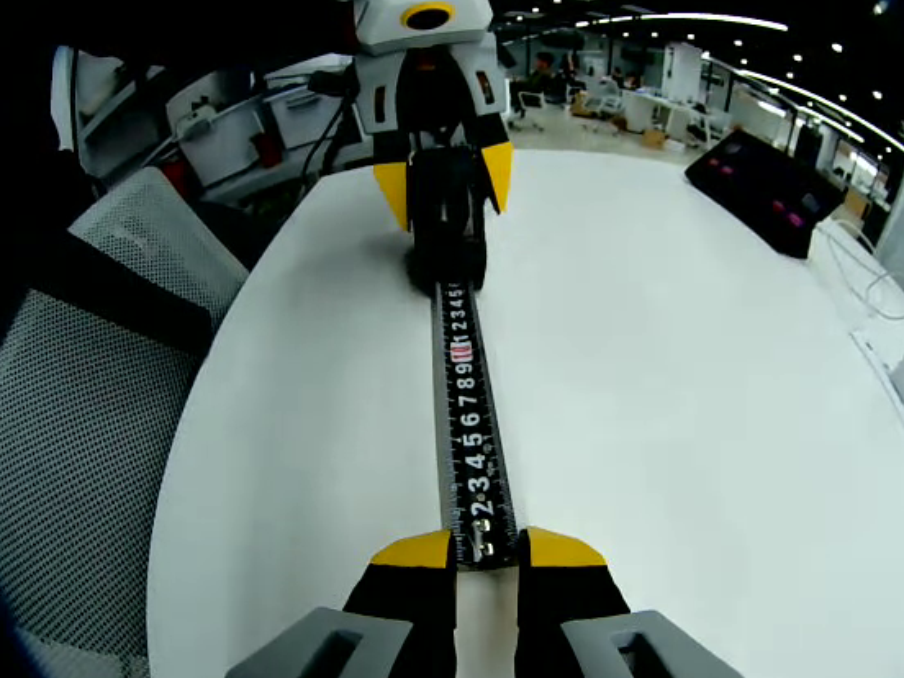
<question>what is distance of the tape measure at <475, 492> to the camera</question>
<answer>128 mm</answer>
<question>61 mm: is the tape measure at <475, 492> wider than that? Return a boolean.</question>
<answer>false</answer>
